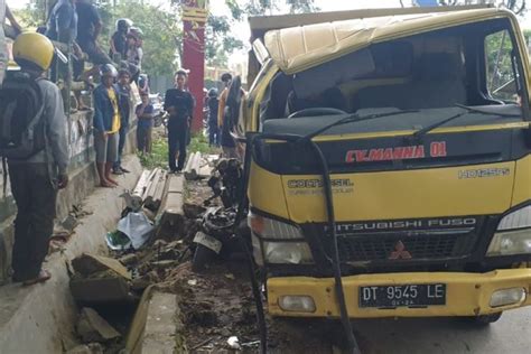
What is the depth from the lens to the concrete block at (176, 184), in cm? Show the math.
Edge pixels: (176, 175), (176, 192)
Actual span across the view: about 28.4 cm
Span in pixels = 192 - 175 = 17 px
Focal length: about 580 px
Depth = focal length * actual span / span in pixels = 580 * 28.4 / 17 = 968.9 cm
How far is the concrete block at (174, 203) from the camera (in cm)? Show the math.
Edge pixels: (173, 192), (173, 213)
Actual span across the view: about 28.1 cm
Span in pixels = 213 - 192 = 21 px
Depth = focal length * actual span / span in pixels = 580 * 28.1 / 21 = 776.1 cm
